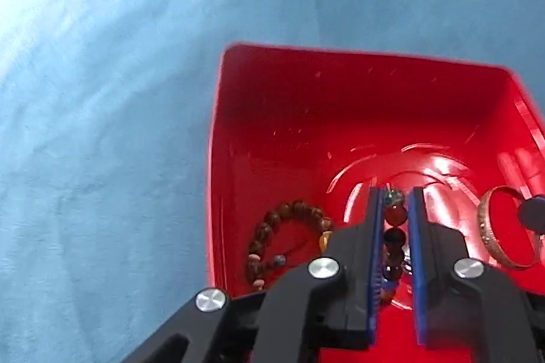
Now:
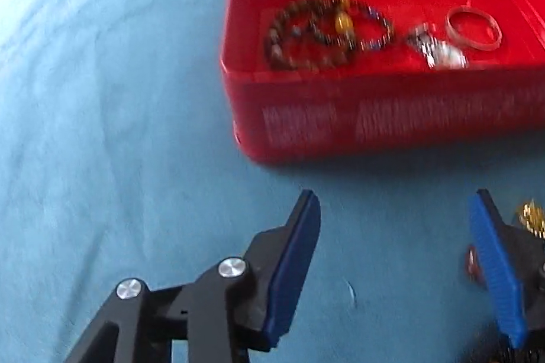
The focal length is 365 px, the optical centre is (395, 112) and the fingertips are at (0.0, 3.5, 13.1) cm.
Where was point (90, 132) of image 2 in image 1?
[76, 345]
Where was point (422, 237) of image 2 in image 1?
out of view
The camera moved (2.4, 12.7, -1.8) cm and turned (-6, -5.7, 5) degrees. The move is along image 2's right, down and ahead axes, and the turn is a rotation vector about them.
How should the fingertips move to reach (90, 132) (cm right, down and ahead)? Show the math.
Match in image 1: (76, 345)
Lens distortion: too large to triangulate
Depth ~ 16.7 cm
Right of the camera ~ -18.9 cm
Down from the camera ~ 1.2 cm
Offset = (right, down, depth) - fingertips = (-18.9, 1.2, 16.7) - (0.0, 3.5, 13.1) = (-18.9, -2.3, 3.6) cm
Between the fingers? no
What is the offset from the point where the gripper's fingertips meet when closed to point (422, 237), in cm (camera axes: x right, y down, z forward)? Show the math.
Match in image 1: out of view, so can't triangulate
Depth ~ 18.0 cm
Right of the camera ~ 1.4 cm
Down from the camera ~ 6.4 cm
Offset = (right, down, depth) - fingertips = (1.4, 6.4, 18.0) - (0.0, 3.5, 13.1) = (1.4, 2.9, 4.9) cm
Between the fingers? no
